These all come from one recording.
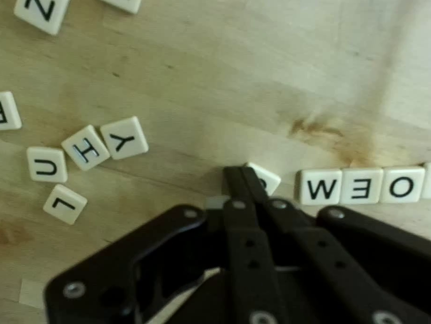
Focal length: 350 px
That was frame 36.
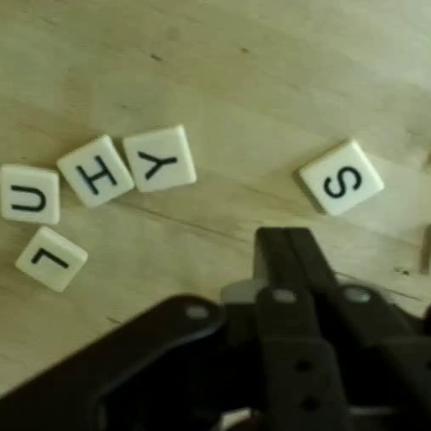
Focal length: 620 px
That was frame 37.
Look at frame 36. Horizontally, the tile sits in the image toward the left.
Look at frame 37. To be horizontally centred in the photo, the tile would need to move left.
